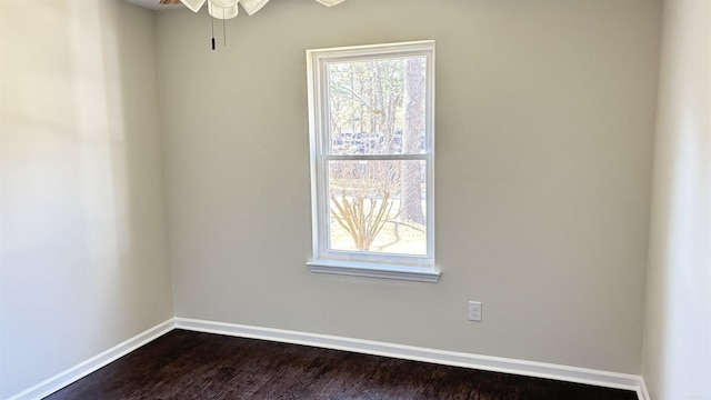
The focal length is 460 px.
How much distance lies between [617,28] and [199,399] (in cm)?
303

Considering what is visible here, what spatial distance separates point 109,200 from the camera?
3.05 m

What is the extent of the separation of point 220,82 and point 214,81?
48 mm

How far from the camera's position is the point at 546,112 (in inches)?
103

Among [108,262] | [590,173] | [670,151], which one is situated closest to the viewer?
[670,151]

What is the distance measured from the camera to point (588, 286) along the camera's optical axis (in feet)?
8.70

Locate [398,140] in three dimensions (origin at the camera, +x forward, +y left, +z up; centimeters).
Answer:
(301, -28, 39)

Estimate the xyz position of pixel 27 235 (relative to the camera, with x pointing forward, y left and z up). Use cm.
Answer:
(253, 179, -19)

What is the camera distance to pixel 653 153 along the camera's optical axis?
2447 mm

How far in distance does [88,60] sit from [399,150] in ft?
6.62

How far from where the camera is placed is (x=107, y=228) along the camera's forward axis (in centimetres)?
304

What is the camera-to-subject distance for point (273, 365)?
9.83 feet

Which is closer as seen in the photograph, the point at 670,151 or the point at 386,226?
the point at 670,151

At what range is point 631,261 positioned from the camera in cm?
256

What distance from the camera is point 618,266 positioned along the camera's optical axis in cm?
259

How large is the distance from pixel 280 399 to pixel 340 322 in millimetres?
733

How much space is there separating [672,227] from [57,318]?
3271 millimetres

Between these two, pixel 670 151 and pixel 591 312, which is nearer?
pixel 670 151

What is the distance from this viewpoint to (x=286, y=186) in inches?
126

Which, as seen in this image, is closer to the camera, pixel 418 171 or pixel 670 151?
pixel 670 151

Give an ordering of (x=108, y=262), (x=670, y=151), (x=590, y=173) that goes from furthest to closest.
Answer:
(x=108, y=262), (x=590, y=173), (x=670, y=151)

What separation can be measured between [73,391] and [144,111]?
6.08 feet

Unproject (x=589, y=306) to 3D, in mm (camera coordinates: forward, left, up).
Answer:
(2664, -1344, -610)
